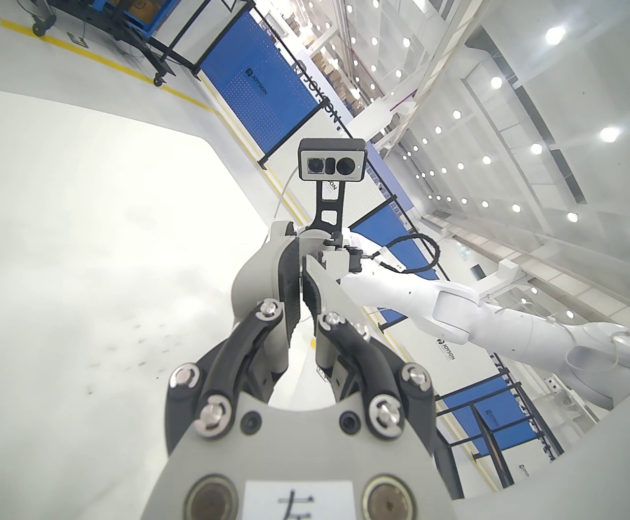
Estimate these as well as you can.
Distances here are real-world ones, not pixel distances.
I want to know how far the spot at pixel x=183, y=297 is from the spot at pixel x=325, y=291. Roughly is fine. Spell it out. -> Two hundred ninety-one millimetres
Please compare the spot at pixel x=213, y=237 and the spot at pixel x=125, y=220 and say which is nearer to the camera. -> The spot at pixel x=125, y=220
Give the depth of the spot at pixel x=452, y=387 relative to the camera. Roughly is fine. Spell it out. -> Three thousand four hundred sixty-eight millimetres
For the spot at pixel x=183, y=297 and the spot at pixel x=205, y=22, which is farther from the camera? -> The spot at pixel x=205, y=22
